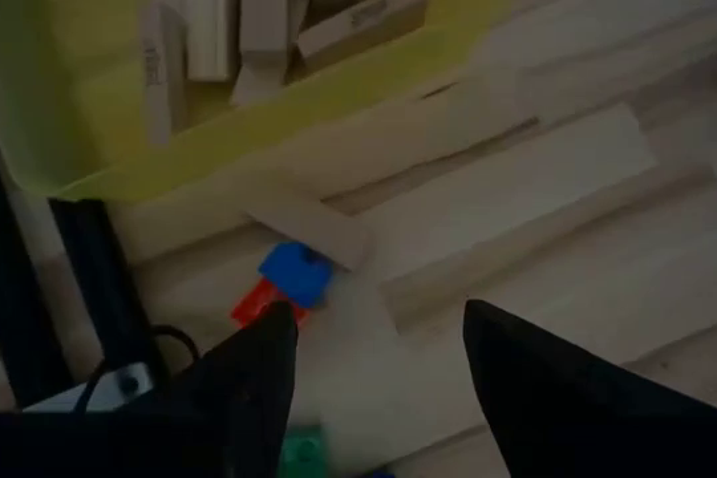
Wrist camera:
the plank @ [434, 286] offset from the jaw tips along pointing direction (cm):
12.6
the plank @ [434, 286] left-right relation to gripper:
right
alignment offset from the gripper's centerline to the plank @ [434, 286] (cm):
right 4.1; down 5.1
